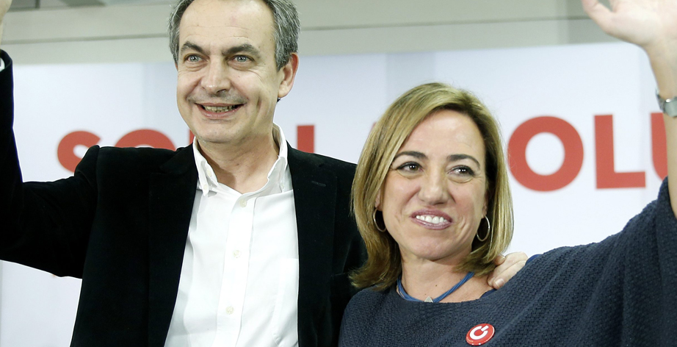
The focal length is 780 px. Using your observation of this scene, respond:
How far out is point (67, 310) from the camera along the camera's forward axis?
3871mm

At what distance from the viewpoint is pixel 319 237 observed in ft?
6.74

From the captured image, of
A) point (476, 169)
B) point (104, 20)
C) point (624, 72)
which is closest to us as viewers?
point (476, 169)

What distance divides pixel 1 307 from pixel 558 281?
3.24 meters

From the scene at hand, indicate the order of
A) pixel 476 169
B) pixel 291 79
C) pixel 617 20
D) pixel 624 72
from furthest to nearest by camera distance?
pixel 624 72 → pixel 291 79 → pixel 476 169 → pixel 617 20

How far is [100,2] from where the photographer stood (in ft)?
18.5

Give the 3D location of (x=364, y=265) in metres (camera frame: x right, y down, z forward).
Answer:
(0.07, 0.24, 2.01)

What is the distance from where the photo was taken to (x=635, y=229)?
131cm

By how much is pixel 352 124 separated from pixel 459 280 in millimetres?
2153

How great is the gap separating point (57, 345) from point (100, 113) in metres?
1.20

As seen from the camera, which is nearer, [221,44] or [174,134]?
[221,44]

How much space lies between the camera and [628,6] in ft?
3.99

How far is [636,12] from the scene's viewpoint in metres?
1.20

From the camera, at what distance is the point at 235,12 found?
81.8 inches

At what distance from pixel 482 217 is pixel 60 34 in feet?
15.3

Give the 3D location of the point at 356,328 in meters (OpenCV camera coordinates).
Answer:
(0.04, 0.37, 1.83)

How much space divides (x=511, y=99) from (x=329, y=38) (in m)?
1.99

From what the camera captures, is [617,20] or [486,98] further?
[486,98]

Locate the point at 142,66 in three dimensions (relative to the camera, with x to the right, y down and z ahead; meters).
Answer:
(-1.03, -0.56, 4.03)

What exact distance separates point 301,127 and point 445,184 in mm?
2243

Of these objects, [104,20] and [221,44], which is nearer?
[221,44]

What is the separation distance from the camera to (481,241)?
1846 mm

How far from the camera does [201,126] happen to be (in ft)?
6.63
